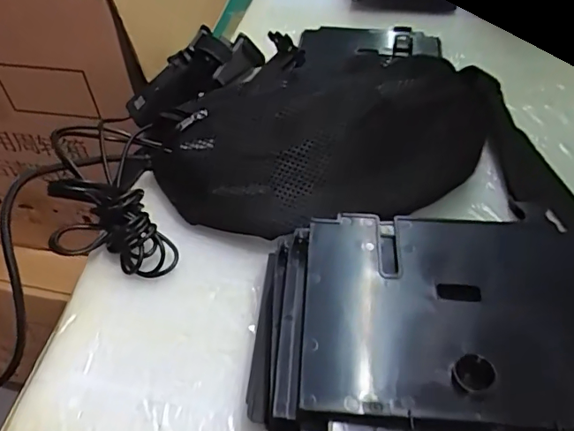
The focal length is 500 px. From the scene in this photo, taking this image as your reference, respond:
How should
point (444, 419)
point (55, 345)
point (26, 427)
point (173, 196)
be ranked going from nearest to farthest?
point (444, 419) → point (26, 427) → point (55, 345) → point (173, 196)

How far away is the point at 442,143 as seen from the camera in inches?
15.88

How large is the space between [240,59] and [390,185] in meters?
0.22

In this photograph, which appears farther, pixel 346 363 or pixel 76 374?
pixel 76 374

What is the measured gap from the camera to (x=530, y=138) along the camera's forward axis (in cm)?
44.8

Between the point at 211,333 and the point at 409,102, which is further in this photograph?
the point at 409,102

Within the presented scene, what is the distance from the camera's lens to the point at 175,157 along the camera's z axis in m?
0.40

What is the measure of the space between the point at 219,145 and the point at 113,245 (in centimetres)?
10.8

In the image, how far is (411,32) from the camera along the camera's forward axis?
56.6 centimetres

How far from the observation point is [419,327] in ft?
0.85

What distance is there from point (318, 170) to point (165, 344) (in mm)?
167

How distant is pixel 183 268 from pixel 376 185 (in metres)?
0.16

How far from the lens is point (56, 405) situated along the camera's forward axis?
300mm

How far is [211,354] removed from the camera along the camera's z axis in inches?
12.74

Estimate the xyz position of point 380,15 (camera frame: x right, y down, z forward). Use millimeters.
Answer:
(112, -240, 603)

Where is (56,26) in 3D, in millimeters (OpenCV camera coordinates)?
(-217, -178, 475)

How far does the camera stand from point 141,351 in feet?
1.07

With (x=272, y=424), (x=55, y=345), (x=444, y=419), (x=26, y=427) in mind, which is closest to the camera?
(x=444, y=419)

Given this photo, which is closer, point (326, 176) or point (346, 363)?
point (346, 363)

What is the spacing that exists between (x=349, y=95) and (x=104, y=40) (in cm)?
25.0

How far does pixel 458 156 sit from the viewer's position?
1.322 feet

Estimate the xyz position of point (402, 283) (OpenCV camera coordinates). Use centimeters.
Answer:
(6.3, 3.8, 27.6)

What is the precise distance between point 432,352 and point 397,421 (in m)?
0.04
